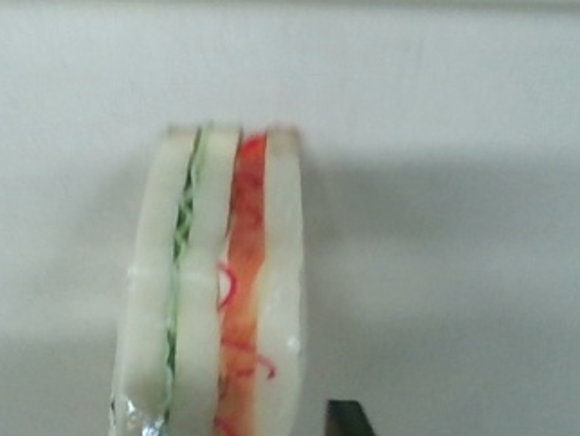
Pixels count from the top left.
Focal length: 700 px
Is a sandwich in the frame? (Y/N) Y
Tell me the distance from the viewpoint to point (175, 172). Reply in plain English. Judging by eye, point (175, 172) is 22.3 cm from the camera.
Point (18, 24) — depth? Reply in plain English. The camera depth at point (18, 24) is 22.8 cm.
